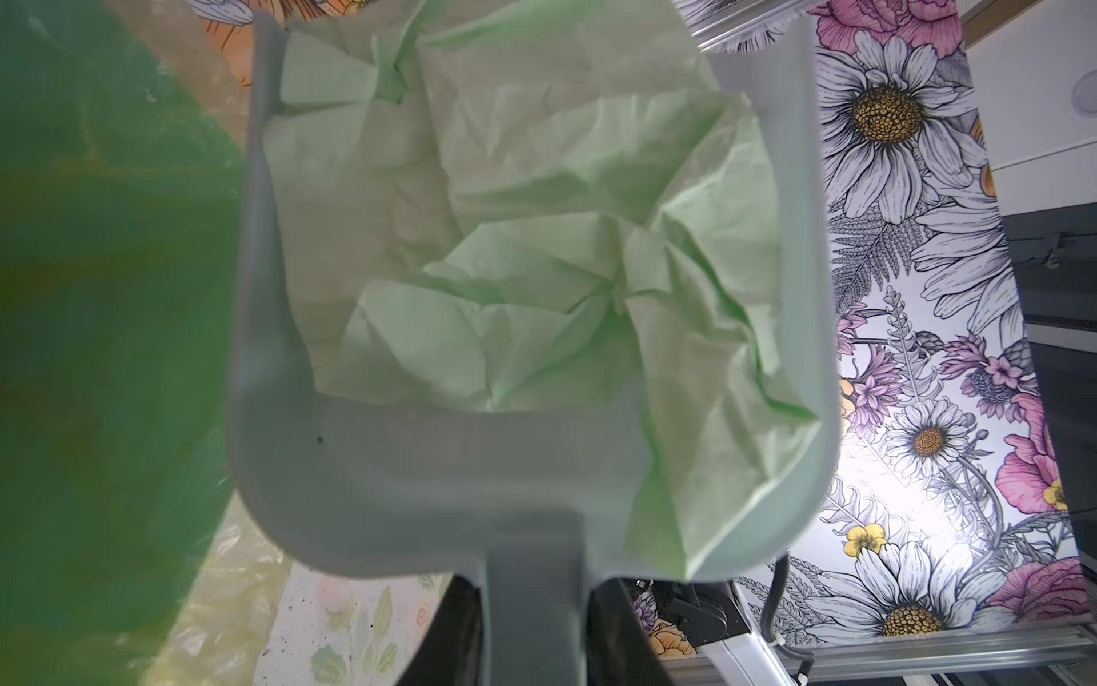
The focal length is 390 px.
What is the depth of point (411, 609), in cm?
52.5
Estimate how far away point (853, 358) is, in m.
0.62
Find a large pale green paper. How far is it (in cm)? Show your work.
Pixel: (523, 175)
Edges: (301, 331), (779, 245)
Span in the image = sqrt((779 - 301)^2 + (331 - 245)^2) = 486 px
Real span: about 8.8 cm
Distance = focal length * real span / span in the image = 390 * 8.8 / 486 = 7.1 cm
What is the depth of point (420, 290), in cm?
7.0
